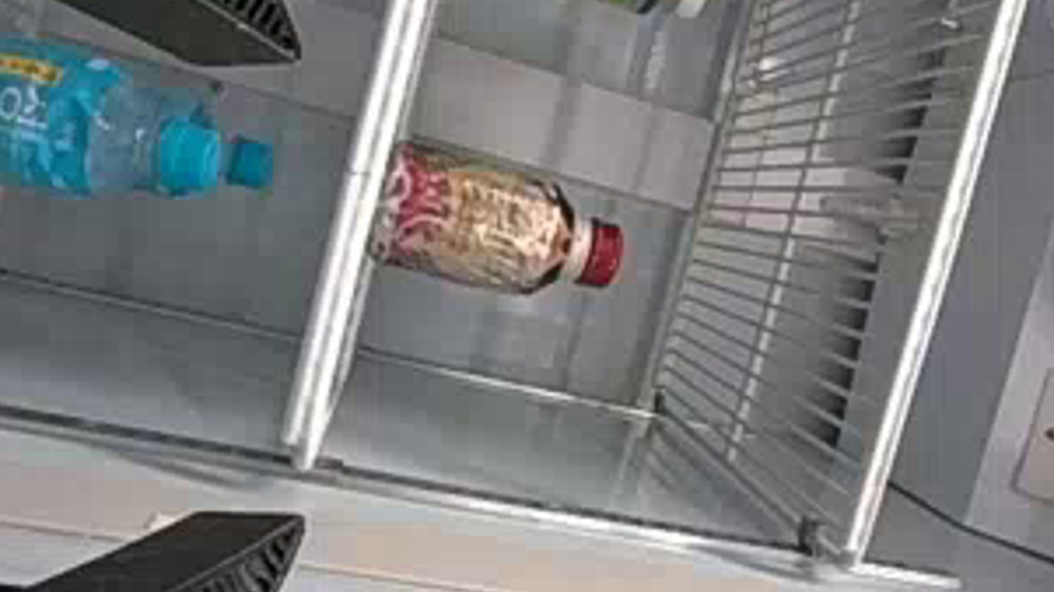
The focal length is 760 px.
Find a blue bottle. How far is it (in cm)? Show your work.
Pixel: (57, 127)
Edge pixels: (90, 194), (112, 66)
Apparent span = √((112 − 90)² + (194 − 66)²) = 130 px
Actual span ≈ 5.8 cm
Depth = focal length × actual span / apparent span = 760 × 5.8 / 130 = 33.9 cm
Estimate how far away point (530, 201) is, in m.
0.39
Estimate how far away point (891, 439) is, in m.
0.39
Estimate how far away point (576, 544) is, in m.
0.37
